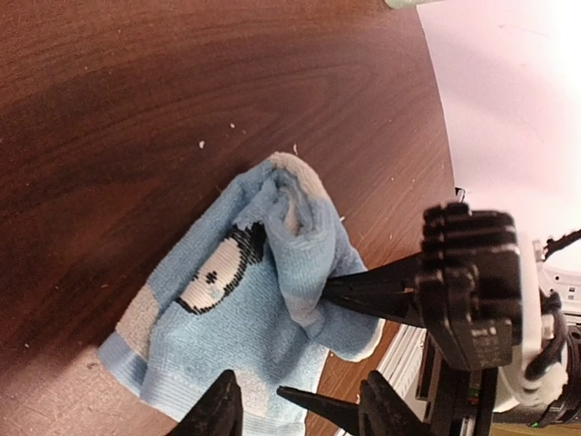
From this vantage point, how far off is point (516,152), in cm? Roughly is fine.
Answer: 45 centimetres
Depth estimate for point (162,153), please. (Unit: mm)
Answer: 122 millimetres
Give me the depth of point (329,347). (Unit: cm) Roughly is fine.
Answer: 18 centimetres
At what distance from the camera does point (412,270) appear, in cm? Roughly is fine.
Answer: 15 centimetres
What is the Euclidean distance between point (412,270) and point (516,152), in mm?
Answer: 485 millimetres
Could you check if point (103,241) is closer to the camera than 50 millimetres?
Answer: no
